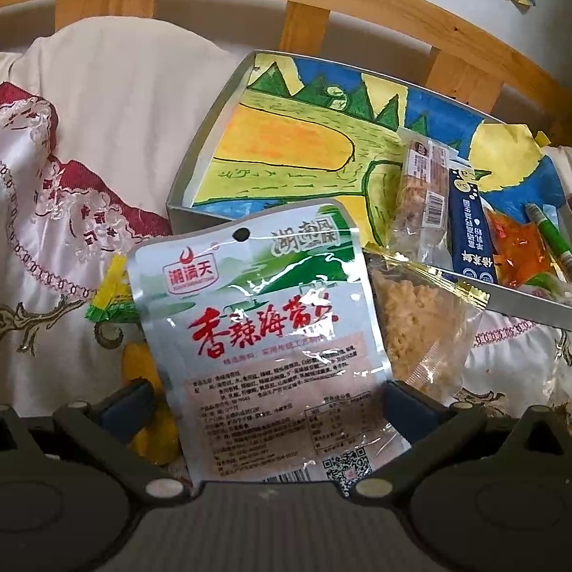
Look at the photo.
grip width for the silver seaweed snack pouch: 0.089 meters
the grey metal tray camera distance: 0.227 meters
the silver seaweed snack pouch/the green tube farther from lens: The green tube
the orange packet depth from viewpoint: 0.243 meters
